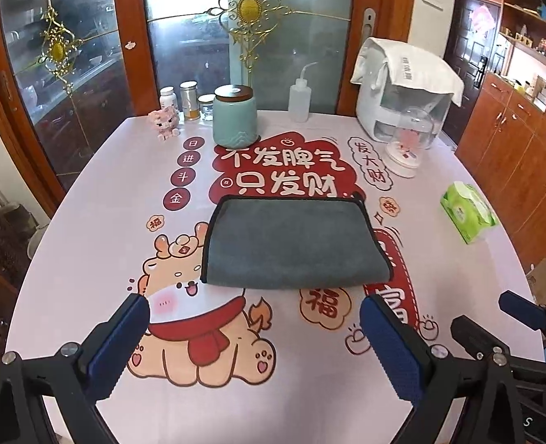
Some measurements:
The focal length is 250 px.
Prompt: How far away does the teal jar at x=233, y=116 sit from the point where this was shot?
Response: ~52 centimeters

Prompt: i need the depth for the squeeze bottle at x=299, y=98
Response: ~65 centimeters

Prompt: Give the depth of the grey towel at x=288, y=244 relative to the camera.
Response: ~41 centimeters

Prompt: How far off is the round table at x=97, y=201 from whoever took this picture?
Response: ~46 centimeters

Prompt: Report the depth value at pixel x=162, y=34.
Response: ~55 centimeters

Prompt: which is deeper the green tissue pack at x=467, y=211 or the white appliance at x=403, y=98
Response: the white appliance

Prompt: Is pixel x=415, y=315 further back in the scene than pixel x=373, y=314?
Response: yes

